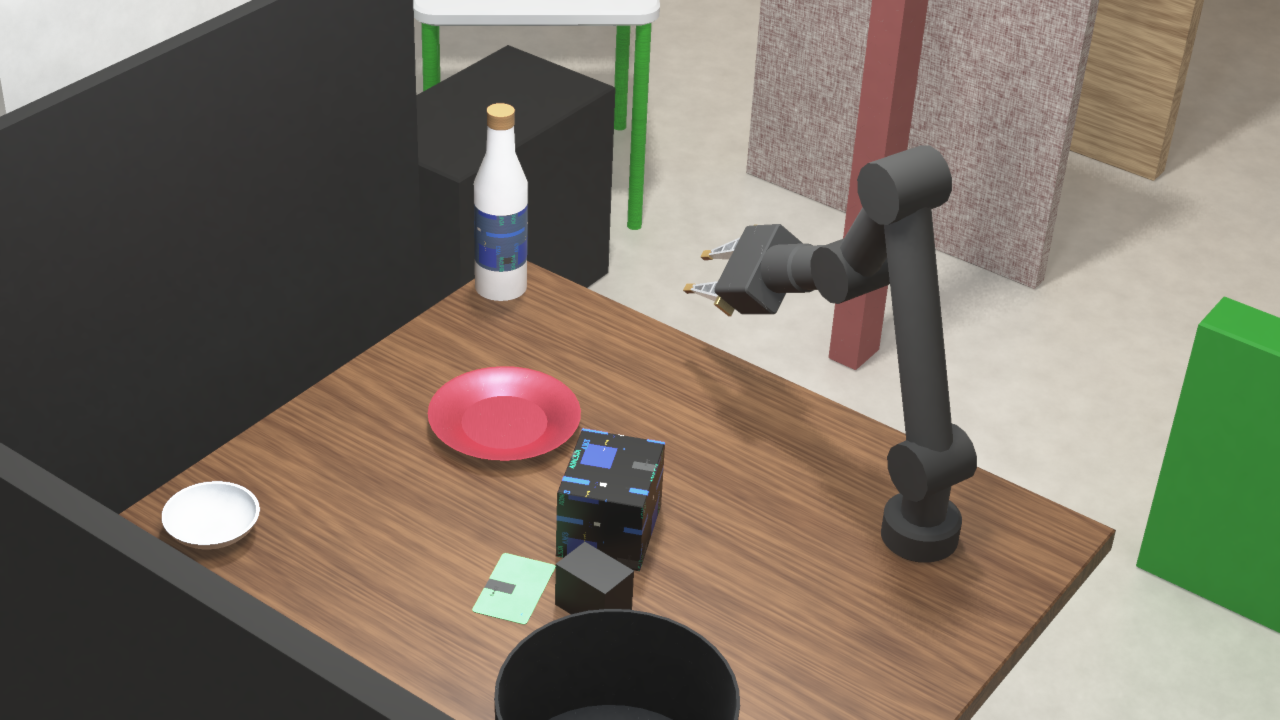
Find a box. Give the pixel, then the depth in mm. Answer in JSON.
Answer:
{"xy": [610, 496], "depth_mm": 1833}

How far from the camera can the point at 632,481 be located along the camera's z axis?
1.852 meters

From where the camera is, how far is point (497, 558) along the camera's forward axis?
1.878 m

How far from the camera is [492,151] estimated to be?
2.131 m

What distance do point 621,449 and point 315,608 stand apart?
0.328 m

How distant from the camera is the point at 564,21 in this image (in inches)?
135.15

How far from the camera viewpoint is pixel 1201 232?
378.9cm

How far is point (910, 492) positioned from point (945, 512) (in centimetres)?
5.4

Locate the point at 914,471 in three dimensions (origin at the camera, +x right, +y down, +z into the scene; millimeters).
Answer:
(259, 105, 1842)

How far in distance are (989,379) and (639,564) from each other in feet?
5.358

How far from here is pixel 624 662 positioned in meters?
1.695

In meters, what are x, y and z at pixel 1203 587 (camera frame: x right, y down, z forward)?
(0.849, 0.343, 2.934)

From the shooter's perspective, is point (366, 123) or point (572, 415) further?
point (366, 123)

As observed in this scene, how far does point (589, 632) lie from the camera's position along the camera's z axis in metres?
1.671

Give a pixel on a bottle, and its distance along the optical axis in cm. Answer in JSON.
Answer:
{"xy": [500, 212], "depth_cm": 215.8}

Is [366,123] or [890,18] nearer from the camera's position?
[366,123]

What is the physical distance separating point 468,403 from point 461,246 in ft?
3.691

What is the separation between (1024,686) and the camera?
9.130 ft
